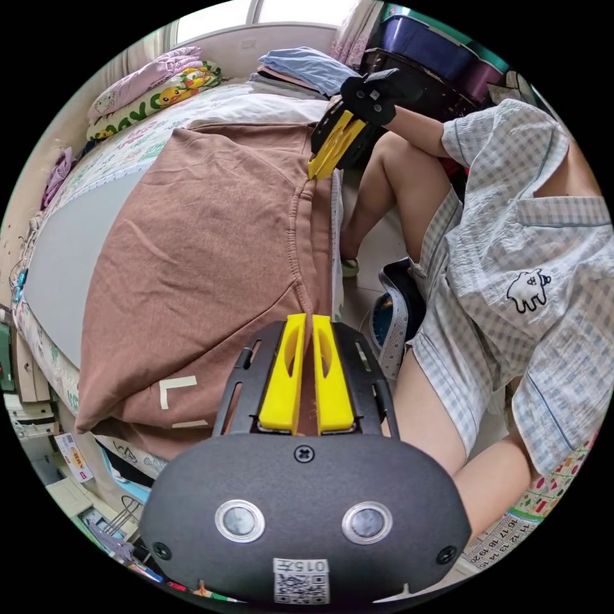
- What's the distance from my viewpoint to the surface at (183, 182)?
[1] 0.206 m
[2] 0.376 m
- [1] 0.206 m
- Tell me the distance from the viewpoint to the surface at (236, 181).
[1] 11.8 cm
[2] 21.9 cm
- [2] 21.9 cm
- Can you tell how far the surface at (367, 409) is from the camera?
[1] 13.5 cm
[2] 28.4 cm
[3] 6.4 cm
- [3] 6.4 cm
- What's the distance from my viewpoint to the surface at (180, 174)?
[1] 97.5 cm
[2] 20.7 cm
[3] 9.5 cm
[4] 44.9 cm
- [2] 20.7 cm
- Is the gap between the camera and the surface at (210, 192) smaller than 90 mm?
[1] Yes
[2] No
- [2] No
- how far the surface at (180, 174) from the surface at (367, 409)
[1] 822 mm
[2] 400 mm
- [2] 400 mm
